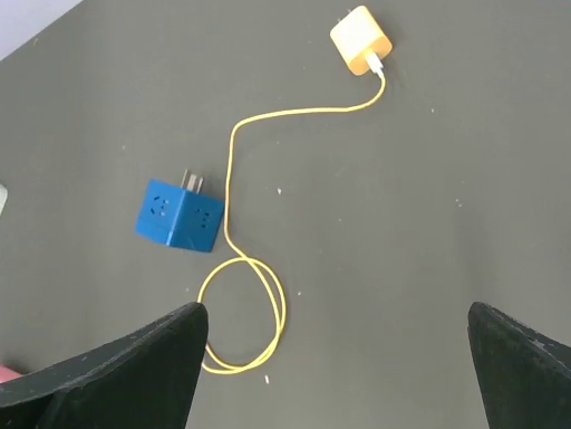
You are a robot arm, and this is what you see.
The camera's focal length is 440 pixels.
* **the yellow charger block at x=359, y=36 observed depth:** 39.1 cm.
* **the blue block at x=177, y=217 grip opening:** 7.8 cm.
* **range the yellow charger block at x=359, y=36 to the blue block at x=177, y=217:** 24.0 cm.
